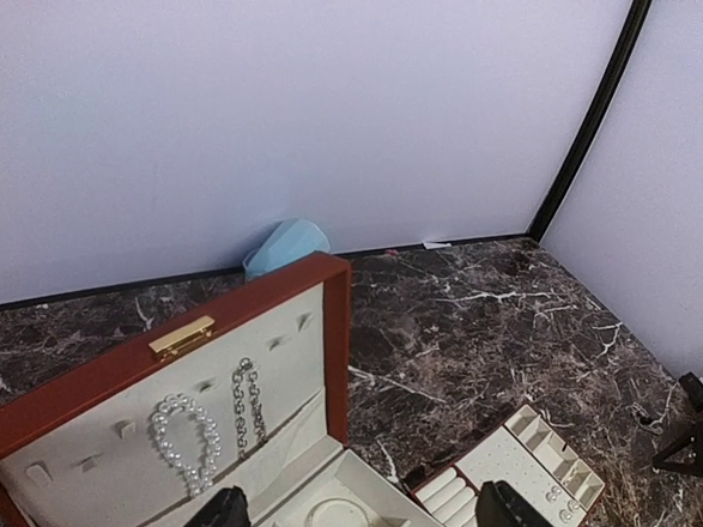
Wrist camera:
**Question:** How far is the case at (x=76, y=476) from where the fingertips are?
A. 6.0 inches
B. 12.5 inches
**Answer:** A. 6.0 inches

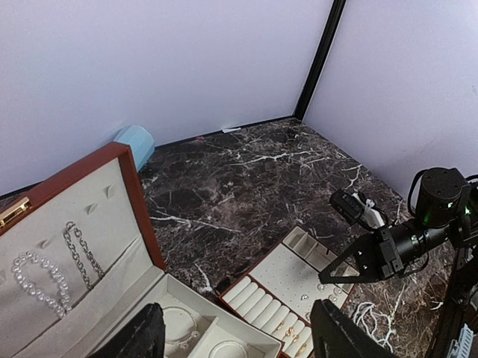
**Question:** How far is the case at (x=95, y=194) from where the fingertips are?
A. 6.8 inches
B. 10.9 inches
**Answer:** A. 6.8 inches

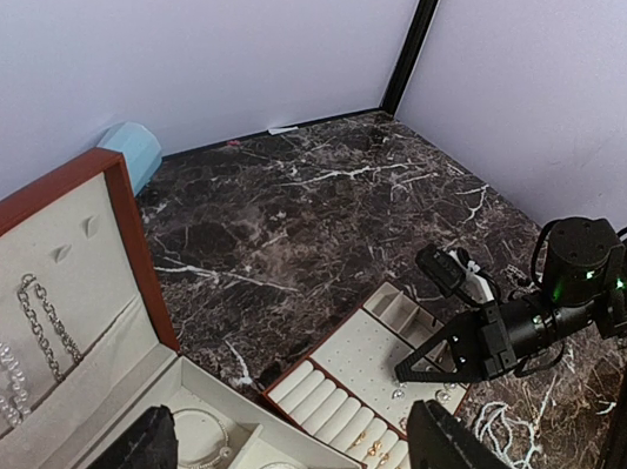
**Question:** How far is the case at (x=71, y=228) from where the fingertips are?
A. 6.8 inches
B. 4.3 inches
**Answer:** A. 6.8 inches

